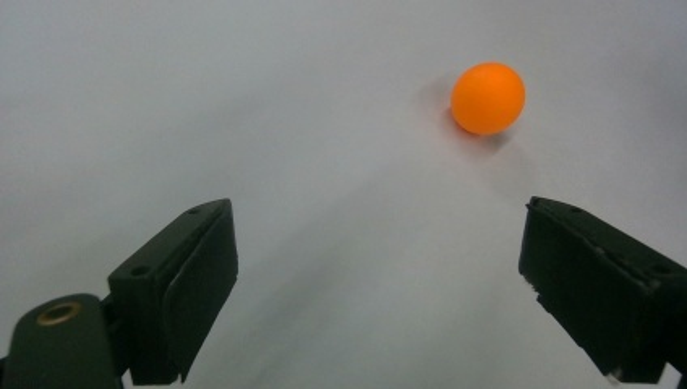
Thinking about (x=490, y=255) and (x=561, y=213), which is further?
(x=490, y=255)

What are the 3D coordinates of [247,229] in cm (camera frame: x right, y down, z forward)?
(-4.5, 1.6, 16.2)

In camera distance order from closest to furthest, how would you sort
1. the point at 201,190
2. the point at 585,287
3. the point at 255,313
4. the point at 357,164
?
the point at 585,287, the point at 255,313, the point at 201,190, the point at 357,164

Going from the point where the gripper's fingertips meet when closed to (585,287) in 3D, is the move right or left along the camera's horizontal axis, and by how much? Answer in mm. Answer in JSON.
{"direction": "right", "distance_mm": 33}

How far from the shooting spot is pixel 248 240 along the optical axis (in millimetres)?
159

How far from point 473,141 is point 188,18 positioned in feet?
0.634

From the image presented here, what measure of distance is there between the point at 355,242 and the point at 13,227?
0.145m

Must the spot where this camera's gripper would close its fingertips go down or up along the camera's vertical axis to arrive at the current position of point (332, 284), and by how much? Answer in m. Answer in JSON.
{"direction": "down", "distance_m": 0.032}

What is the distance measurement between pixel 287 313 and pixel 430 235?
78 millimetres

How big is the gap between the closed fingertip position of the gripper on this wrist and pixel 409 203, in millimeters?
74

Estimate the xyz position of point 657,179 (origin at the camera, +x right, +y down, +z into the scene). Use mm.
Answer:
(201, -10, 224)

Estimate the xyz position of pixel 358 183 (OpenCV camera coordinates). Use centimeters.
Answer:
(0.8, -0.6, 18.4)

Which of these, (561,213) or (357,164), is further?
(357,164)

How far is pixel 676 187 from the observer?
223mm

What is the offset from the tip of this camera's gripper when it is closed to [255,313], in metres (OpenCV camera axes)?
(-0.046, 0.042, 0.032)

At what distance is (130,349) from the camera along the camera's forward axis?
0.212 feet

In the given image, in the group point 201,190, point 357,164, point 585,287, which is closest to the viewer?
point 585,287

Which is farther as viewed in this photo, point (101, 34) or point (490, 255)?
point (101, 34)

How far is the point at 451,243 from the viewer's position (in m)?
0.176

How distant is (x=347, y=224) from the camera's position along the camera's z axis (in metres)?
0.172

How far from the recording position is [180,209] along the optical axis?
161mm

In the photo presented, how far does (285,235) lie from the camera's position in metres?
0.164

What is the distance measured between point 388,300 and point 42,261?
0.471 feet

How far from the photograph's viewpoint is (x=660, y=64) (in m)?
0.290

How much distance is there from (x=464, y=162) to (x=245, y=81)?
0.135 meters

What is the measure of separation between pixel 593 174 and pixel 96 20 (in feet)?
1.029

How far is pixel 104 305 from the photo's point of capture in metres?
0.065
